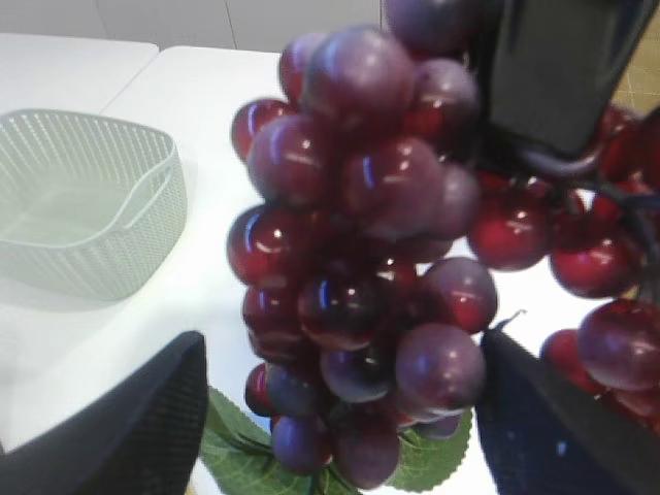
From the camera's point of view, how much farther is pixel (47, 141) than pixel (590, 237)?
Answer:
41.2 centimeters
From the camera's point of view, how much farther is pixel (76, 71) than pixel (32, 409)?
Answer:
35.4 centimeters
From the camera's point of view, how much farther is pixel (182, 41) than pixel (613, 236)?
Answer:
129.5 centimeters
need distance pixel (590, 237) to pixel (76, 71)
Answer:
79.3 centimeters
